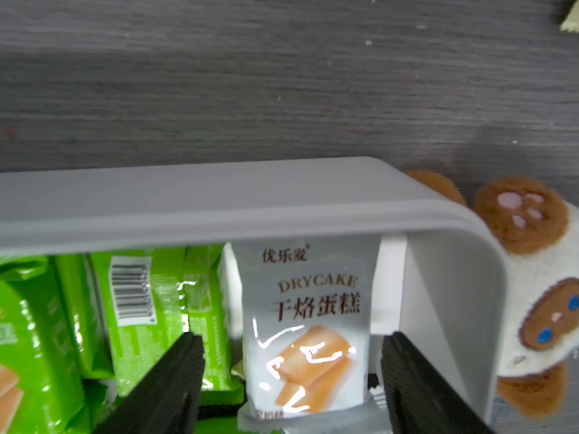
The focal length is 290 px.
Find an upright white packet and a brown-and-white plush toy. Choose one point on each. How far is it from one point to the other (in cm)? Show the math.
Upright white packet: at (307, 322), depth ≈ 10.0 cm
Brown-and-white plush toy: at (549, 300), depth ≈ 10.5 cm
Difference across the image ≈ 8.8 cm
Depth difference = 10.5 - 10.0 = 0.5 cm
Distance = sqrt(difference across the image^2 + depth difference^2) = sqrt(8.8^2 + 0.5^2) = 8.8 cm
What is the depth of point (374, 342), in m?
0.142
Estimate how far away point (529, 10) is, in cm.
11.5
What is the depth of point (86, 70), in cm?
10.5
